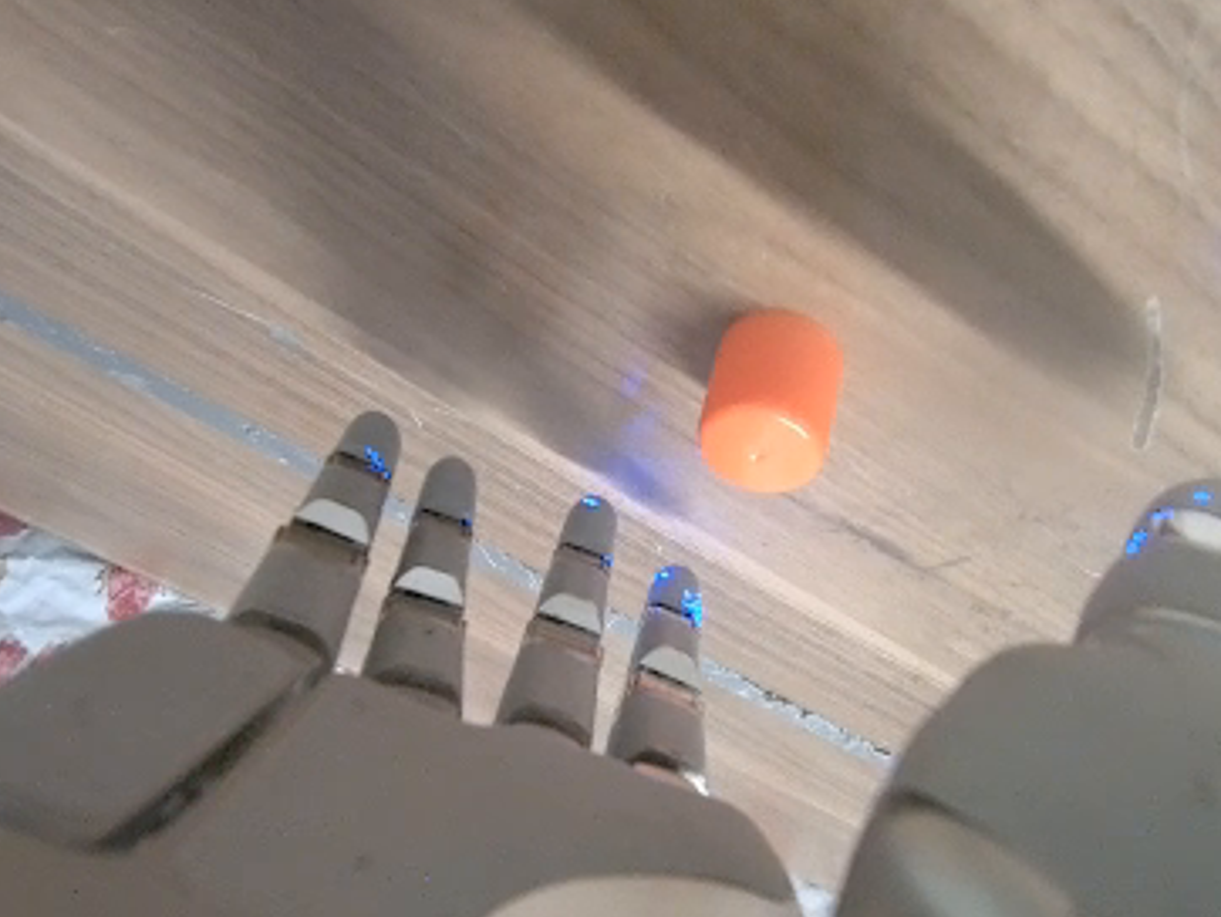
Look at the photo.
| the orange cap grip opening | 0.025m |
